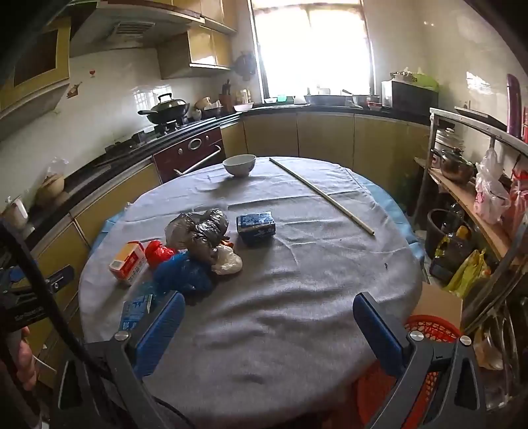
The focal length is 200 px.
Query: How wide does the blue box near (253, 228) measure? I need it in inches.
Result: 2.8 inches wide.
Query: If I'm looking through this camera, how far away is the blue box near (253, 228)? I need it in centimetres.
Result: About 37.0 centimetres from the camera.
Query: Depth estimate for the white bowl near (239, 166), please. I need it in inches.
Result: Around 25.1 inches.
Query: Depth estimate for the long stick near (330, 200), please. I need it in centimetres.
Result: That's 52.7 centimetres.
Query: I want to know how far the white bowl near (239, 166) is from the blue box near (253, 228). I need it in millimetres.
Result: They're about 348 millimetres apart.
